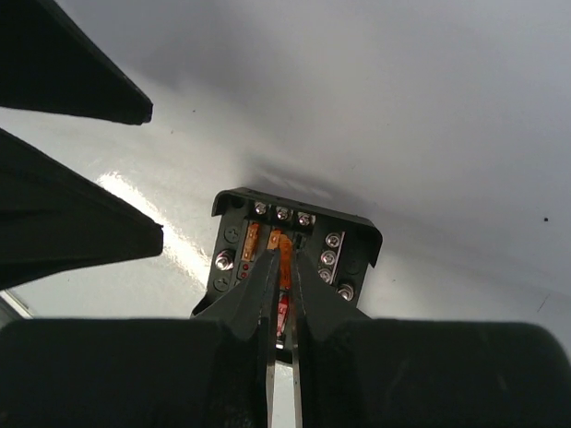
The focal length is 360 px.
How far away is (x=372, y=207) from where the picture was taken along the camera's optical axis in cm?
21.2

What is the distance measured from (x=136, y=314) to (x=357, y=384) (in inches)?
9.39

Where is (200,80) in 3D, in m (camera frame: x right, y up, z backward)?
(-0.050, 0.079, -0.215)

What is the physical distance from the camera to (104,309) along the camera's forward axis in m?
0.241

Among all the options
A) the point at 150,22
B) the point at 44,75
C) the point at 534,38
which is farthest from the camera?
the point at 150,22

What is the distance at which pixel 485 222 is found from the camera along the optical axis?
0.205 m

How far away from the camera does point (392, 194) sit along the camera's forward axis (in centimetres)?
20.9

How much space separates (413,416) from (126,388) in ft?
0.077

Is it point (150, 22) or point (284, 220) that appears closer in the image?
point (284, 220)

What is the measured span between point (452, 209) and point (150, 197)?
0.597ft

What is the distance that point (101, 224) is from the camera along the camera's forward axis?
11.0cm

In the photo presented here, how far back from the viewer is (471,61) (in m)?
0.195

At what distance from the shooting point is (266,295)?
95mm

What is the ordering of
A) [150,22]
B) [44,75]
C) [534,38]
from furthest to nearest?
[150,22], [534,38], [44,75]

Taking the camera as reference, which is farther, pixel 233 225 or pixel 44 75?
pixel 233 225

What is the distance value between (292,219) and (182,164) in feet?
0.265

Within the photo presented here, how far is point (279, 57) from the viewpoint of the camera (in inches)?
8.17

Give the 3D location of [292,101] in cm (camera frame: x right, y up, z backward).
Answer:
(0.4, 6.5, -21.0)

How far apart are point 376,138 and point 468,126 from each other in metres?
0.050

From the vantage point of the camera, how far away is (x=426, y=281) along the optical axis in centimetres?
21.3

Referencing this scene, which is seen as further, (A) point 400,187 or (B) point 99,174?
(B) point 99,174

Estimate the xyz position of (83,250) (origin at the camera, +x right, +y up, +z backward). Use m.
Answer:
(-0.062, -0.011, -0.112)

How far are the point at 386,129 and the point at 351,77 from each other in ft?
0.116
